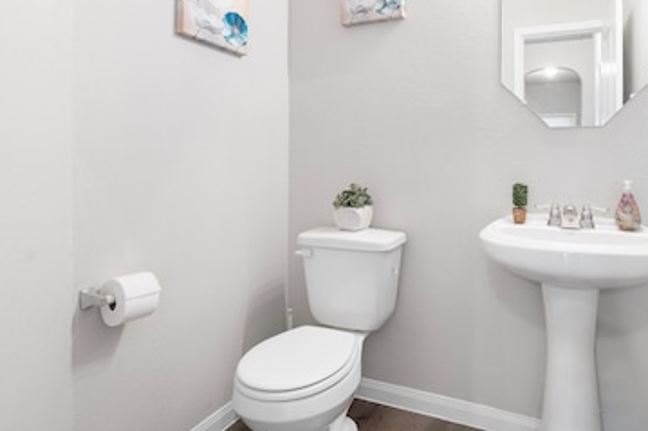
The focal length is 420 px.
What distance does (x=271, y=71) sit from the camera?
6.07ft

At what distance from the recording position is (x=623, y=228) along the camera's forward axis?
119cm

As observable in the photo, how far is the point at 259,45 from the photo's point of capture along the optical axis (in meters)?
1.77

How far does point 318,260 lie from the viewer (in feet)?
5.53

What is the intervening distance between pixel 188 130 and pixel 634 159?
1.53 metres

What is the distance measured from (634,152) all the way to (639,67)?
286 millimetres

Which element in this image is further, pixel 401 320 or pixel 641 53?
pixel 401 320

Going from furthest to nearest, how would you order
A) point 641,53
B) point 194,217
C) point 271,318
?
point 271,318 → point 194,217 → point 641,53

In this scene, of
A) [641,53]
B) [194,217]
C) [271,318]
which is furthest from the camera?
[271,318]

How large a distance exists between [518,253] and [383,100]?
0.88m

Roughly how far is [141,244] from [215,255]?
0.30 meters

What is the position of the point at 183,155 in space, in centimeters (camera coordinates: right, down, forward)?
(-45, -22, 155)

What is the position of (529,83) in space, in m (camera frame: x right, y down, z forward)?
(0.75, -0.48, 1.36)

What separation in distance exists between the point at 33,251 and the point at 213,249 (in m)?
0.57

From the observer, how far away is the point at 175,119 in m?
1.51

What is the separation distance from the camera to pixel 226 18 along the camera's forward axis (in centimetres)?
159

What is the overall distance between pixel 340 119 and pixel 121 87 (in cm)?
81

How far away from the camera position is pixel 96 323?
4.58 feet

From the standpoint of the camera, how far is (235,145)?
5.70 ft

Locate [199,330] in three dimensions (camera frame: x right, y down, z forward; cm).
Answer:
(-40, 39, 169)

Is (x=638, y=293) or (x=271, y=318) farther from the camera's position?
(x=271, y=318)

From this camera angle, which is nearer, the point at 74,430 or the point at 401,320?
the point at 74,430

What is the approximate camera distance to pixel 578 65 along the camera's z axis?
129 centimetres
